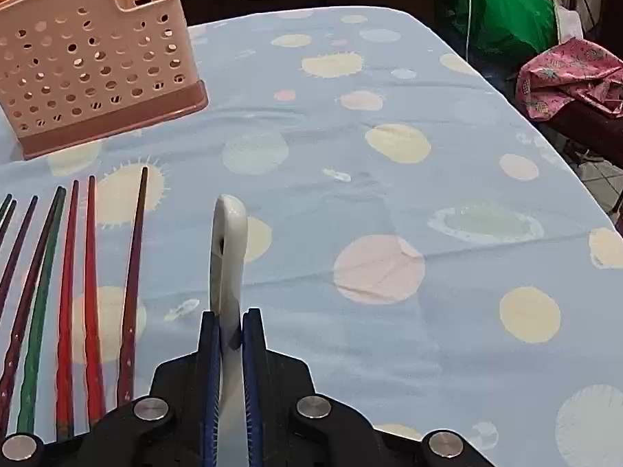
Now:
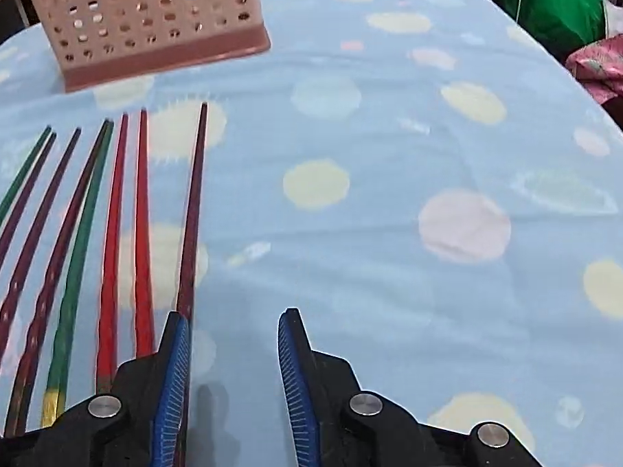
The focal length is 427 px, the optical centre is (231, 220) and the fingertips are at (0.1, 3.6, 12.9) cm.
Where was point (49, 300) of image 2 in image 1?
[15, 357]
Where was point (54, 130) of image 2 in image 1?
[14, 197]
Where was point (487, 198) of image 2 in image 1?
[403, 240]
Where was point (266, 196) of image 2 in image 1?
[197, 255]
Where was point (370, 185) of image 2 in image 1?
[291, 238]
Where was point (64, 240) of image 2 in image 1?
[26, 303]
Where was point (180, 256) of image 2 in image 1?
[123, 314]
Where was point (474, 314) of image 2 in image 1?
[386, 353]
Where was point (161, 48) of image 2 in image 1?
[105, 114]
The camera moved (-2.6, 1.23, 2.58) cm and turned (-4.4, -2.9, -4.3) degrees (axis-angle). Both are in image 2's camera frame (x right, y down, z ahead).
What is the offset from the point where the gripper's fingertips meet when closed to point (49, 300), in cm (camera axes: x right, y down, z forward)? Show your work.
Match in image 1: (15, 357)
Lens distortion: too large to triangulate
Estimated depth ≈ 19.6 cm
Right of the camera ≈ -9.1 cm
Down from the camera ≈ 4.0 cm
From the fingertips = (right, down, depth) - fingertips = (-9.1, 4.0, 19.6) - (0.1, 3.6, 12.9) = (-9.2, 0.4, 6.7) cm
Between the fingers? no
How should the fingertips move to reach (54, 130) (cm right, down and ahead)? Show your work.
Match in image 1: (14, 197)
Lens distortion: too large to triangulate
Estimated depth ≈ 30.7 cm
Right of the camera ≈ -13.8 cm
Down from the camera ≈ -7.1 cm
From the fingertips = (right, down, depth) - fingertips = (-13.8, -7.1, 30.7) - (0.1, 3.6, 12.9) = (-13.9, -10.7, 17.8) cm
Between the fingers? no
